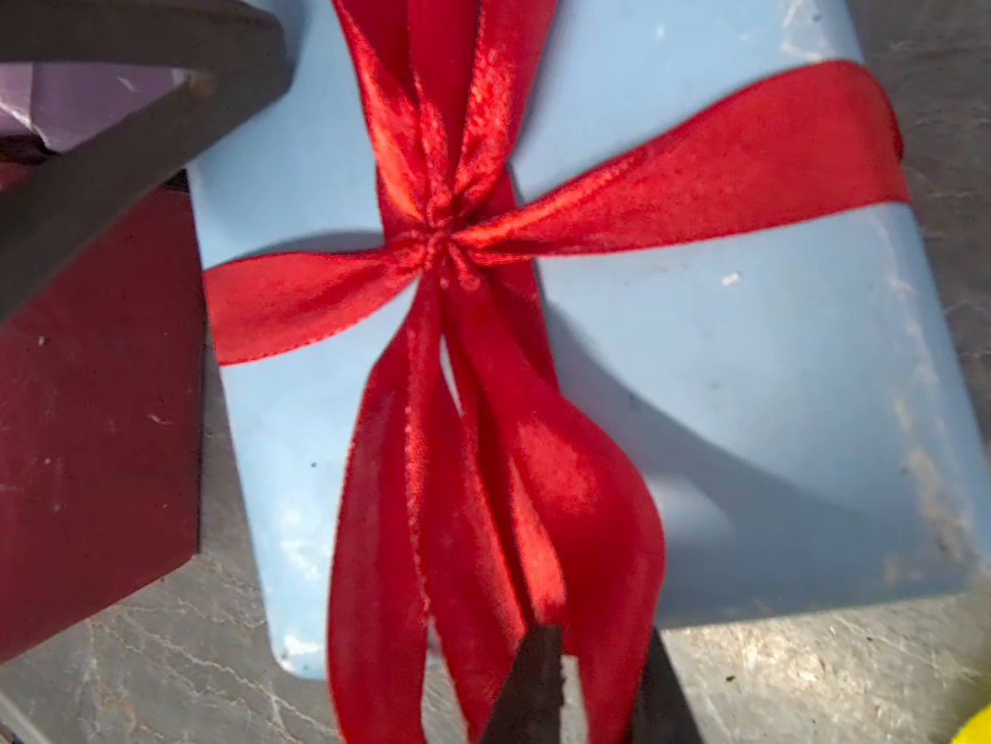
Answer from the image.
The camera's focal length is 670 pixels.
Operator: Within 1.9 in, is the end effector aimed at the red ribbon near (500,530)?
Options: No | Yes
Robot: Yes
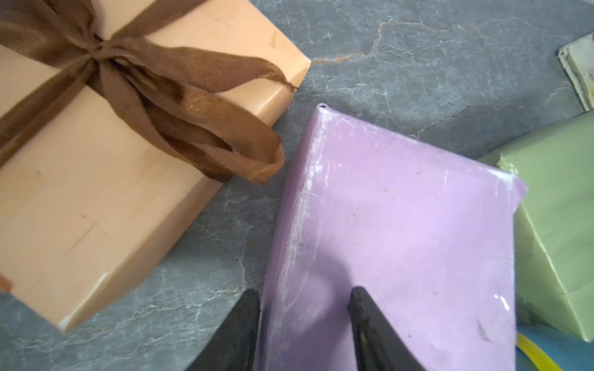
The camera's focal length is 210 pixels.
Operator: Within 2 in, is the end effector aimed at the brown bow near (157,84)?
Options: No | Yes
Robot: No
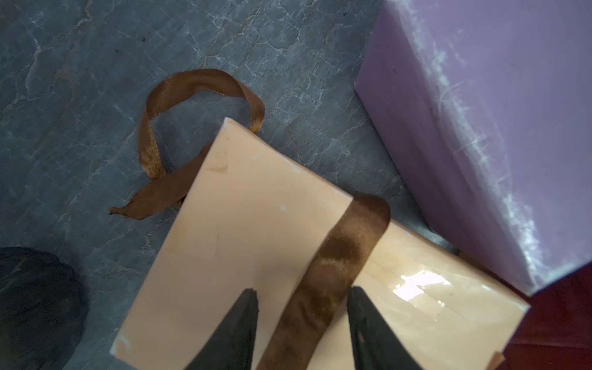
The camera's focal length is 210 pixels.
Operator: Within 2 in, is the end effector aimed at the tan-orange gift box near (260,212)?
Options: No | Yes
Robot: Yes
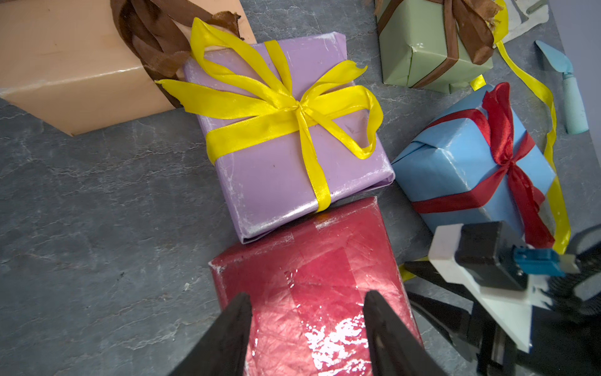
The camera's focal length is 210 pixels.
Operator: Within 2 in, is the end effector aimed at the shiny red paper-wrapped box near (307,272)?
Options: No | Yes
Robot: Yes
